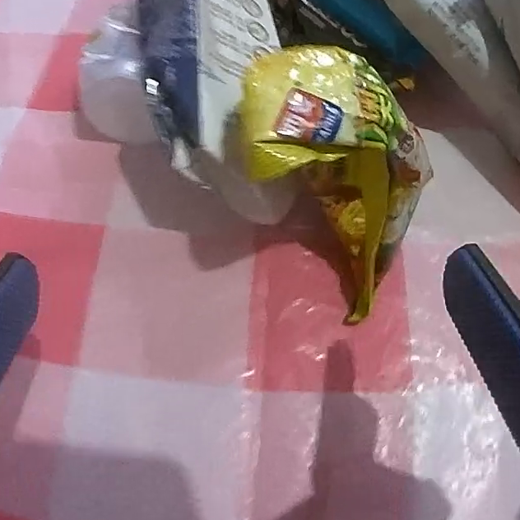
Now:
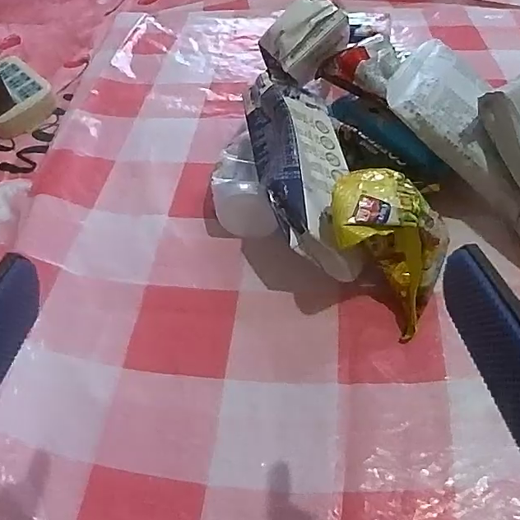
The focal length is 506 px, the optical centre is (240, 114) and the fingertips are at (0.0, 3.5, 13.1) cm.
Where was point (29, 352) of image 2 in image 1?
out of view
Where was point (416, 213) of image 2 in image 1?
[385, 127]
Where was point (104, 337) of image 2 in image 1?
out of view
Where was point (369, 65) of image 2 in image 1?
out of view
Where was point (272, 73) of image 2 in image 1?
out of view
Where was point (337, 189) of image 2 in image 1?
[253, 77]
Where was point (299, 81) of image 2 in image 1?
out of view
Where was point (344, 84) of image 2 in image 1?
out of view
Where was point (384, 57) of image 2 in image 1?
out of view
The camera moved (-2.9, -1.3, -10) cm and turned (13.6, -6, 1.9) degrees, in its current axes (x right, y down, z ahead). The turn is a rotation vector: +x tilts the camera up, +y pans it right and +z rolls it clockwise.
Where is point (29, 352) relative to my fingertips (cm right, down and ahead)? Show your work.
In image 1: out of view, so can't triangulate
Estimated depth: about 23.3 cm
Right of the camera: about -11.4 cm
Down from the camera: about 12.8 cm
From the fingertips = (right, down, depth) - fingertips = (-11.4, 12.8, 23.3) - (0.0, 3.5, 13.1) = (-11.4, 9.3, 10.2) cm
If I closed now, would that point be between the fingertips? no
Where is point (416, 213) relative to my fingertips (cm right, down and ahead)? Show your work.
In image 1: (385, 127)
Lens distortion: too large to triangulate
Estimated depth: about 23.0 cm
Right of the camera: about 8.5 cm
Down from the camera: about 4.8 cm
From the fingertips = (right, down, depth) - fingertips = (8.5, 4.8, 23.0) - (0.0, 3.5, 13.1) = (8.5, 1.3, 9.9) cm
If I closed now, would that point be between the fingertips? no
